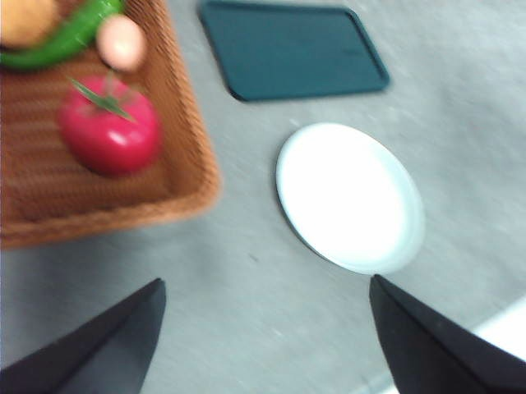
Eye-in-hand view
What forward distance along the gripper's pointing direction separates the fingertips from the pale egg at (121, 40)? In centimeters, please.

29.9 cm.

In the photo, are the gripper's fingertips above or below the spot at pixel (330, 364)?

Above.

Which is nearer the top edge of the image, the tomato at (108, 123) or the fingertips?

The tomato at (108, 123).

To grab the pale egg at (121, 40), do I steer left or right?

Left.

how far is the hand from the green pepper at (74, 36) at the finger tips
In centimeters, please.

36.5 cm.

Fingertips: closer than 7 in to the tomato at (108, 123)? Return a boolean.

False

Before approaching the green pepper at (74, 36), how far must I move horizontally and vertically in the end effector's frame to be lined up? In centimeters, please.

Left: 19.3 cm; up: 9.1 cm.

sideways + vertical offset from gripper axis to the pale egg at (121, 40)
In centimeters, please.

Left: 14.8 cm; up: 8.7 cm.

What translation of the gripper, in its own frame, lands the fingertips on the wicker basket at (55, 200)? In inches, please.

Left: 7.4 in; down: 1.8 in; forward: 7.9 in.

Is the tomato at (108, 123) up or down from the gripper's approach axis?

Up.

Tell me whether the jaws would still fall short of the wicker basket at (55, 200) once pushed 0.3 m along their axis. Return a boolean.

False

